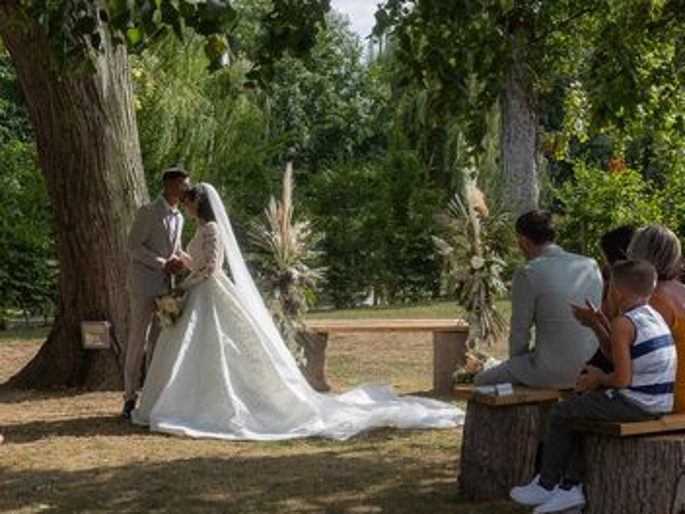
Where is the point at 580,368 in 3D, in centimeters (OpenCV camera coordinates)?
(142, 67, 747)

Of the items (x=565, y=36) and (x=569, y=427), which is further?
(x=565, y=36)

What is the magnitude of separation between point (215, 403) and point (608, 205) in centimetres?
970

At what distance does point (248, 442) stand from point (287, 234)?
419cm

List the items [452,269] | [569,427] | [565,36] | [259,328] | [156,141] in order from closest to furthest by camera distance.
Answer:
[569,427], [259,328], [452,269], [565,36], [156,141]

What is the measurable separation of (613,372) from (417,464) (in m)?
2.66

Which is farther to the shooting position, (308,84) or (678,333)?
(308,84)

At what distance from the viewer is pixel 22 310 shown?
22760mm

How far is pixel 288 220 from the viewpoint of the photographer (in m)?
13.5

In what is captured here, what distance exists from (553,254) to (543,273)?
0.17 m

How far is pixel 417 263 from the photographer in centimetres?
3174

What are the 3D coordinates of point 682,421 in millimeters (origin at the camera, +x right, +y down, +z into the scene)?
(1717, 838, 6385)

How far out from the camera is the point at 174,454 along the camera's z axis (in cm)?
911

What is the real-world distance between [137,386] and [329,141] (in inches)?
1396

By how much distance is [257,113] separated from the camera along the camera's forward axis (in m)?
30.8

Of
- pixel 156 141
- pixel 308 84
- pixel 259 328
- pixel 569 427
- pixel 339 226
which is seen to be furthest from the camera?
pixel 308 84

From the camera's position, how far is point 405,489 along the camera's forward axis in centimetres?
791

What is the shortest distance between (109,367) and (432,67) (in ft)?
17.8

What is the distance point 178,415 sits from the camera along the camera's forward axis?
1025 cm

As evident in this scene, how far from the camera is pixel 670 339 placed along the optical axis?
21.0 feet

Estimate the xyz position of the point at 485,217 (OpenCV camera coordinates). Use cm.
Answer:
(151, -42, 1331)

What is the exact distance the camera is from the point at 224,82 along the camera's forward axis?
29320mm

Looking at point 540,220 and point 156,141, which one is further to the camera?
point 156,141
